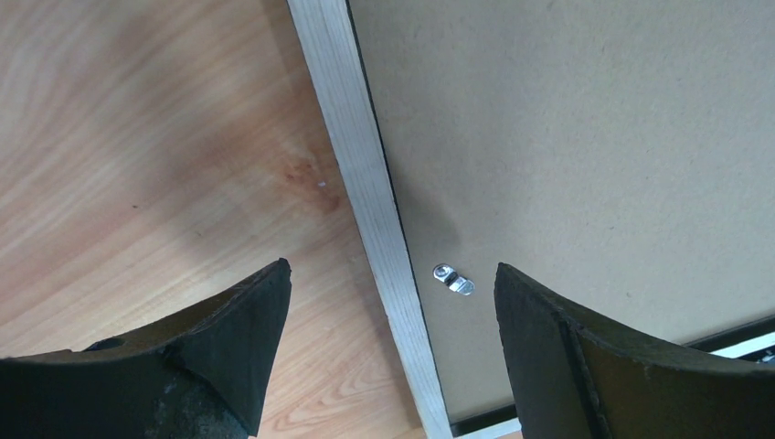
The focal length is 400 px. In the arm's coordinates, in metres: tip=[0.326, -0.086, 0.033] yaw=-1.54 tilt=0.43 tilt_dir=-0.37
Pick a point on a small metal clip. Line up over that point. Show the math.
Small metal clip: pixel (459, 283)
Where the gripper would land: (387, 256)
Offset right in the picture ≈ 0.036 m
Offset up in the picture ≈ -0.028 m
Picture right, in the arm's axes = (cos(yaw), sin(yaw)) = (cos(-1.54), sin(-1.54)) = (0.031, -1.000)
Picture up, in the arm's axes = (-sin(yaw), cos(yaw)) = (1.000, 0.031)
Move = offset right × picture right + offset up × picture up = 0.036 × (0.031, -1.000) + (-0.028) × (1.000, 0.031) = (-0.027, -0.037) m
Goal = tip + move = (0.326, -0.086) + (-0.027, -0.037) = (0.299, -0.123) m
Distance to move = √((-0.027)² + (-0.037)²) = 0.046 m
Lined up already (within 0.02 m)? 0.046 ≥ 0.02, so no
